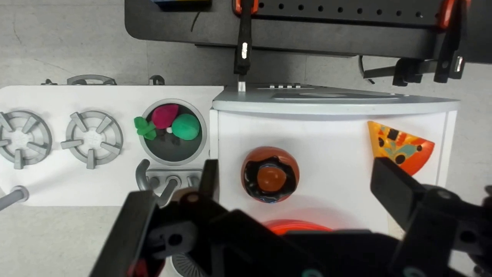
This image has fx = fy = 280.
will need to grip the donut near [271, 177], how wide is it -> roughly 5.8 cm
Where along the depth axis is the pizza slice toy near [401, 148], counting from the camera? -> roughly 28.6 cm
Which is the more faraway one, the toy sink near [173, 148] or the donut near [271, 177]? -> the toy sink
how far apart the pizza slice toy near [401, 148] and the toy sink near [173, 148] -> roughly 55.3 cm
